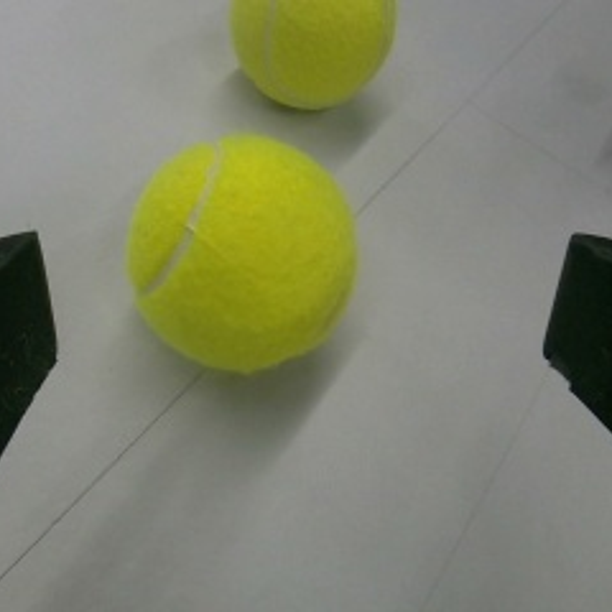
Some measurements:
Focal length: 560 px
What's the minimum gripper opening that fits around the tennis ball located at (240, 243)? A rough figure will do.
About 6 centimetres

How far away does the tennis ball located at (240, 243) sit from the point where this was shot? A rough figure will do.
About 13 centimetres

